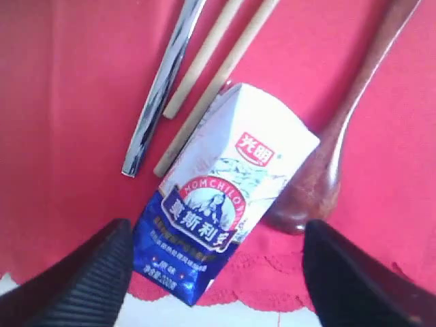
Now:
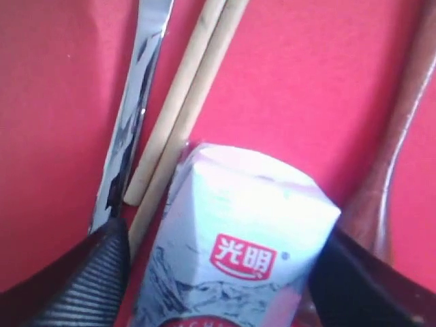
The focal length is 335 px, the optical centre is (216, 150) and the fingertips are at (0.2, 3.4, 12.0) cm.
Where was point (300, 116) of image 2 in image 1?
[293, 72]
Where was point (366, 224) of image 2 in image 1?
[325, 151]
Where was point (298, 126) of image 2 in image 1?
[291, 79]
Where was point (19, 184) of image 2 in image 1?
[86, 93]
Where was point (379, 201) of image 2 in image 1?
[338, 135]
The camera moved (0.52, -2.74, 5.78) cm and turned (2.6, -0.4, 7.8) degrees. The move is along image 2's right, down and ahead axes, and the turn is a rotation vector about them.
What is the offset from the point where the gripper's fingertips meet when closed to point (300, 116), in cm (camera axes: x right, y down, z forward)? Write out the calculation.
Same point in image 1: (293, 72)
Lens distortion: small
Without the rotation = (293, 72) rotated by (-2.6, 0.4, -7.8) degrees = (284, 78)
Shift in y = 78 - 116 = -38 px
Pixels from centre = 78 - 150 = -72 px
Depth = (focal length * move down - pixels from centre * move ahead) / shift = (335 * (-2.74) - (-72) * 5.78) / (-38) = (-917.9 - (-416.16)) / (-38) = -501.74 / (-38) = 13.2 cm
Right of the camera = (x - centre x) * depth / focal length = (300 - 216) * 13.2 / 335 = 3.3 cm
Down from the camera = (y - centre y) * depth / focal length = (116 - 150) * 13.2 / 335 = -1.3 cm
From the fingertips = (right, down, depth) - fingertips = (3.3, -1.3, 13.2) - (0.2, 3.4, 12.0) = (3.1, -4.7, 1.2) cm
Between the fingers? no
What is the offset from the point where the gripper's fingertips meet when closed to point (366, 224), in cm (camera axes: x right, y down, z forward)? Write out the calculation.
Same point in image 1: (325, 151)
Lens distortion: small
Without the rotation = (325, 151) rotated by (-2.6, 0.4, -7.8) degrees = (328, 151)
Shift in y = 151 - 224 = -73 px
Pixels from centre = 151 - 150 = 1 px
Depth = (focal length * move down - pixels from centre * move ahead) / shift = (335 * (-2.74) - 1 * 5.78) / (-73) = (-917.9 - 5.78) / (-73) = -923.68 / (-73) = 12.7 cm
Right of the camera = (x - centre x) * depth / focal length = (366 - 216) * 12.7 / 335 = 5.7 cm
Down from the camera = (y - centre y) * depth / focal length = (224 - 150) * 12.7 / 335 = 2.8 cm
From the fingertips = (right, down, depth) - fingertips = (5.7, 2.8, 12.7) - (0.2, 3.4, 12.0) = (5.5, -0.6, 0.7) cm
Between the fingers? no
